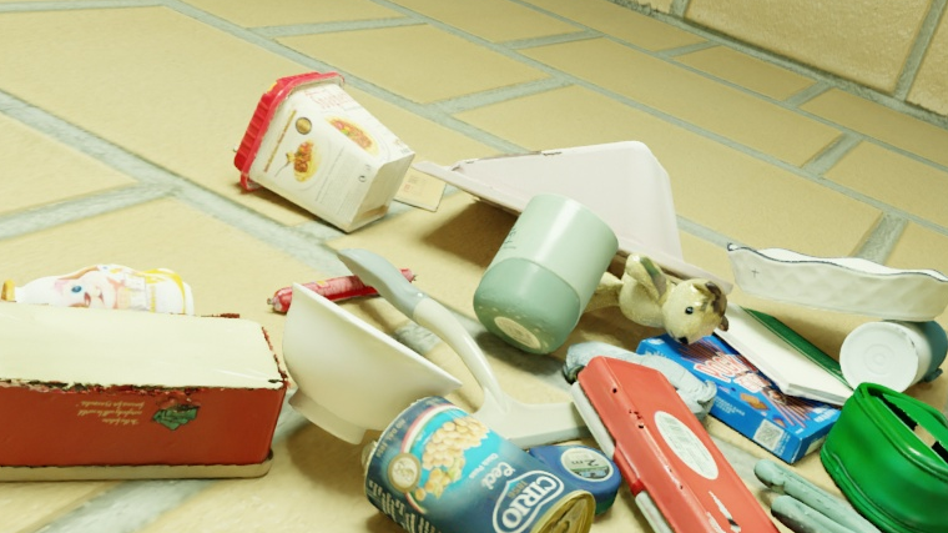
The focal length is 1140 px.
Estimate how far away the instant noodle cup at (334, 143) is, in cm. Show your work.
Opposite edges: (253, 112), (403, 181)
Real size ≈ 15.0 cm
Apparent size = √((403 − 253)² + (181 − 112)²) = 165 px
Depth = focal length × real size ÷ apparent size = 1140 × 15.0 ÷ 165 = 103.6 cm
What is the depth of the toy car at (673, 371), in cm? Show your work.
Opposite edges: (566, 354), (715, 396)
Real size ≈ 12.1 cm
Apparent size = √((715 − 566)² + (396 − 354)²) = 155 px
Depth = focal length × real size ÷ apparent size = 1140 × 12.1 ÷ 155 = 89.0 cm
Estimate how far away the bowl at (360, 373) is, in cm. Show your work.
Opposite edges: (293, 286), (461, 386)
Real size ≈ 11.7 cm
Apparent size = √((461 − 293)² + (386 − 286)²) = 196 px
Depth = focal length × real size ÷ apparent size = 1140 × 11.7 ÷ 196 = 68.1 cm
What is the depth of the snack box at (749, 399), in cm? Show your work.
Opposite edges: (642, 341), (821, 445)
Real size ≈ 17.0 cm
Apparent size = √((821 − 642)² + (445 − 341)²) = 207 px
Depth = focal length × real size ÷ apparent size = 1140 × 17.0 ÷ 207 = 93.6 cm
